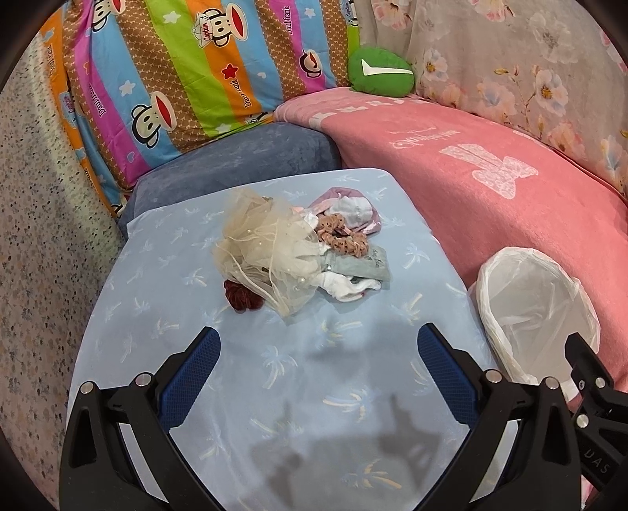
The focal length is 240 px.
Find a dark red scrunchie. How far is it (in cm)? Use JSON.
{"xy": [241, 295], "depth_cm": 29.8}
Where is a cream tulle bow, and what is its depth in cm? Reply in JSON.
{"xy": [263, 244], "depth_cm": 29.1}
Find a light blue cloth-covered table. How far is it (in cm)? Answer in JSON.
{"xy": [165, 275], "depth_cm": 36.6}
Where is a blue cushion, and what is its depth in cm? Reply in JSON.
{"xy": [243, 157], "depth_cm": 71.1}
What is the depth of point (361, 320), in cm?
27.8
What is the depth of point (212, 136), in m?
0.866
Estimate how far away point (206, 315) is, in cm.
30.3
